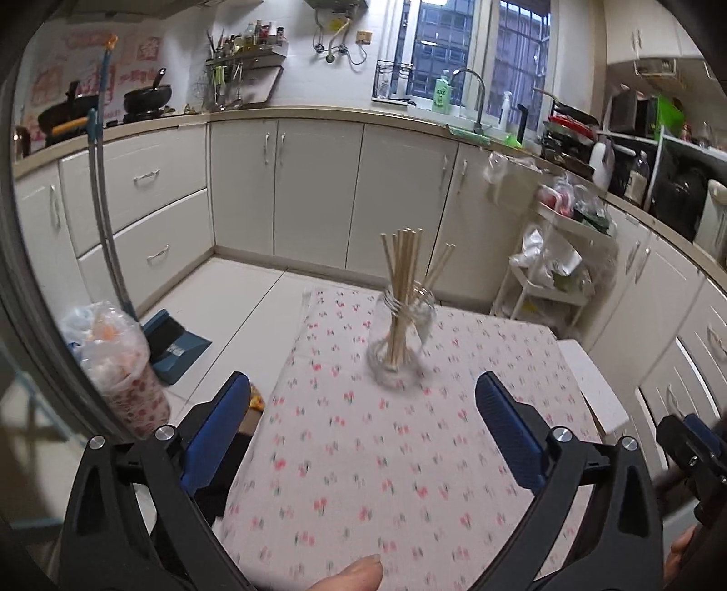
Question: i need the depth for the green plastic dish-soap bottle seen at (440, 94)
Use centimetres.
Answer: 126.4 centimetres.

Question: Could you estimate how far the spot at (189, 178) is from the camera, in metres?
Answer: I'd estimate 1.038 metres.

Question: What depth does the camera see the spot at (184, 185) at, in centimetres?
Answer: Looks like 101.9 centimetres.

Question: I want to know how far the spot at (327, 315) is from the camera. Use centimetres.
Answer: About 48.3 centimetres from the camera.

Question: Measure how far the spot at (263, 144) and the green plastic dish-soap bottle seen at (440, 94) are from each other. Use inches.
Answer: approx 40.6 inches

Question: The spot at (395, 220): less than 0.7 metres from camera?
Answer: no

